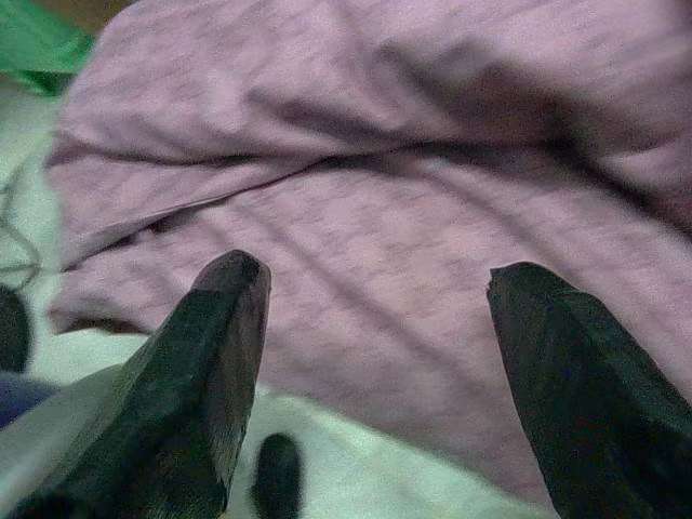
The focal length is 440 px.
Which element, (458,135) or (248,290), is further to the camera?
(458,135)

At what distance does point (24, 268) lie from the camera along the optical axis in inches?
34.75

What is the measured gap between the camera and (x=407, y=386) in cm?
15.2

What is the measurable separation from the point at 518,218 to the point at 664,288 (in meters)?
0.046

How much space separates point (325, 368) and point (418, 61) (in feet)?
0.364

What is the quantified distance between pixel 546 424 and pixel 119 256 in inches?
6.96

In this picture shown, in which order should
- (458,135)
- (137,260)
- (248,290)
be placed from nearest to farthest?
1. (248,290)
2. (458,135)
3. (137,260)

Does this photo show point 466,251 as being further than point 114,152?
No

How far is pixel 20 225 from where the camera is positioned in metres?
0.915

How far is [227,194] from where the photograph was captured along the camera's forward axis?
17.9 centimetres

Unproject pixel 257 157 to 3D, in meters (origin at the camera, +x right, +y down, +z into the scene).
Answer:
(-0.035, -0.041, 0.175)

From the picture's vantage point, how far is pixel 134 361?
0.203 ft

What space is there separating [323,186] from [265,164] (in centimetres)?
2.5

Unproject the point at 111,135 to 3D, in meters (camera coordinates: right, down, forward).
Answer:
(-0.101, -0.054, 0.190)

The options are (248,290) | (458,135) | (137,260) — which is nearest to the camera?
(248,290)

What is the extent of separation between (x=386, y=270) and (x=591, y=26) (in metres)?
0.095

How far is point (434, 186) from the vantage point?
16.5 centimetres

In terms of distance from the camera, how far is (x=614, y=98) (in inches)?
4.26

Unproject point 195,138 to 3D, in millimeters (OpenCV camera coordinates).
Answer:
(-59, -47, 171)

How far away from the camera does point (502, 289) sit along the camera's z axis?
0.094 meters

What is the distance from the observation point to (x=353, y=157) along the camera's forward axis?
0.586 feet

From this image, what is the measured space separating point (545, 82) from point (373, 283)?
0.084m
